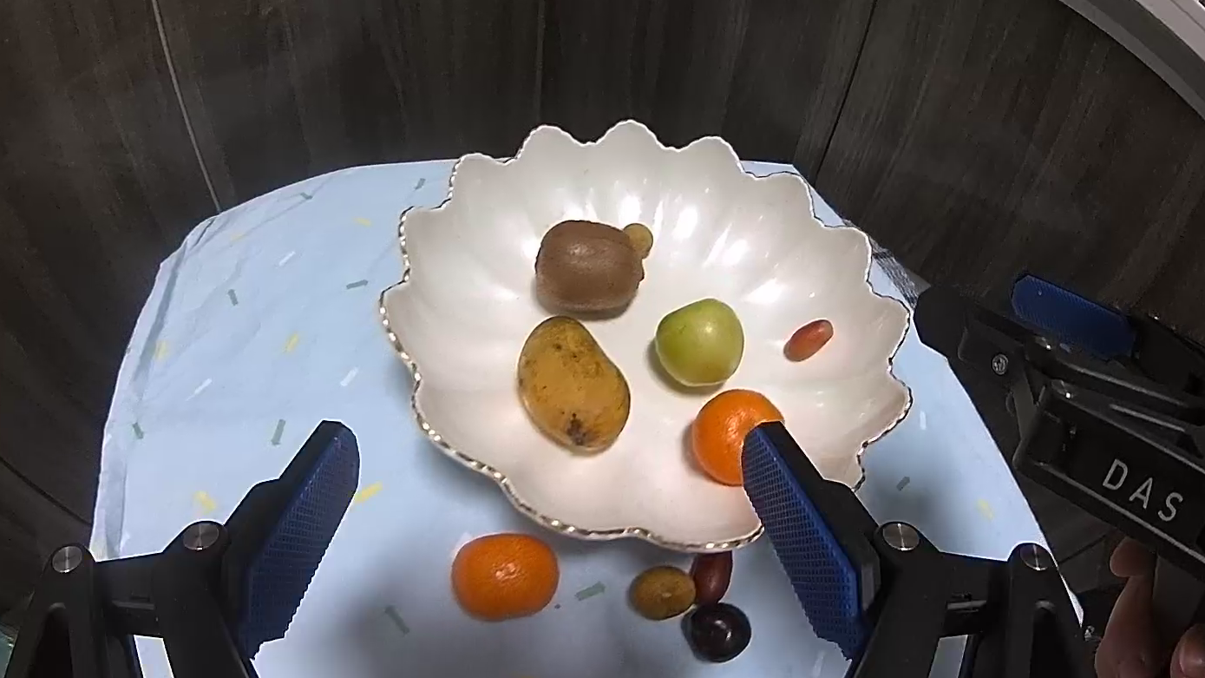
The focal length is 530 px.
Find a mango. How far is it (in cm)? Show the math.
Pixel: (572, 383)
Edge pixels: (528, 338), (613, 443)
Span in pixels = √((613 - 528)² + (443 - 338)²) = 135 px
Actual span ≈ 6.7 cm
Distance from the camera = focal length · actual span / span in pixels = 530 · 6.7 / 135 = 26.3 cm
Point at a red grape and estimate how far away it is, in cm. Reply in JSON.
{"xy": [808, 339], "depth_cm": 28.8}
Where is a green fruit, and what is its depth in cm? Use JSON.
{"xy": [700, 341], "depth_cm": 26.1}
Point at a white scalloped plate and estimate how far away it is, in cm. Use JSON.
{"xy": [470, 292], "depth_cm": 31.1}
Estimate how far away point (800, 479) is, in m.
0.085
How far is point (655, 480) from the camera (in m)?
0.247
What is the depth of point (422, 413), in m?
0.200
